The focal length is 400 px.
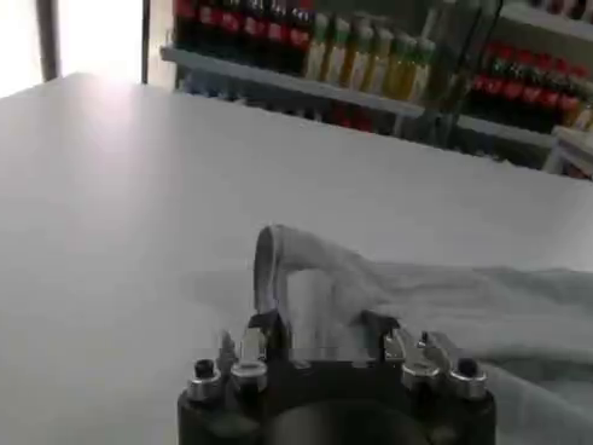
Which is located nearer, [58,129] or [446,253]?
[446,253]

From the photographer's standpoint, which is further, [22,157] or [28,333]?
[22,157]

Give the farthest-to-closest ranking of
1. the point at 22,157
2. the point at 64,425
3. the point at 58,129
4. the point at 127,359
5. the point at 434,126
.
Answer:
the point at 434,126, the point at 58,129, the point at 22,157, the point at 127,359, the point at 64,425

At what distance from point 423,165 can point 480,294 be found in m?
0.318

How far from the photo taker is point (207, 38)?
1.271 meters

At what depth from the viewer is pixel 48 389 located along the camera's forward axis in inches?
6.73

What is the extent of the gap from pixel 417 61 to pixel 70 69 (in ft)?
5.134

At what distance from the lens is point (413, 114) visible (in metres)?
1.372

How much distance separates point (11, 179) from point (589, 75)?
2069 millimetres

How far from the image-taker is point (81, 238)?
266 millimetres

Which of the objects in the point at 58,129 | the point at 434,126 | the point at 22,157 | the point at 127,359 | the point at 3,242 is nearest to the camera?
the point at 127,359

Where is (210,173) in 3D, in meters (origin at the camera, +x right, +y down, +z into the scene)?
(-0.085, -0.048, 0.396)

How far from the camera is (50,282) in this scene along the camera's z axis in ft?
0.739

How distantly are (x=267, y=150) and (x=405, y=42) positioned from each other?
3.370ft

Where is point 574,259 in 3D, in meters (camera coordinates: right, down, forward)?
(0.287, 0.038, 0.406)

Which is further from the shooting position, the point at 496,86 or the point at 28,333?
the point at 496,86

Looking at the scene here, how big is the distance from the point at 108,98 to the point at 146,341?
42.9 centimetres

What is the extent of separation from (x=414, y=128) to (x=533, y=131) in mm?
402

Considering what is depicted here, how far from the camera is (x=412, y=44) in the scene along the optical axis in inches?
51.03

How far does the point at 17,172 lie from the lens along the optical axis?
32.1 centimetres

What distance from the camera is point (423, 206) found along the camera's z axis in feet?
1.445

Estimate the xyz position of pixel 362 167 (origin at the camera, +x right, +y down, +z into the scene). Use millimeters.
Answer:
(84, -69, 506)

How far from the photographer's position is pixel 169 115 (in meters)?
0.518
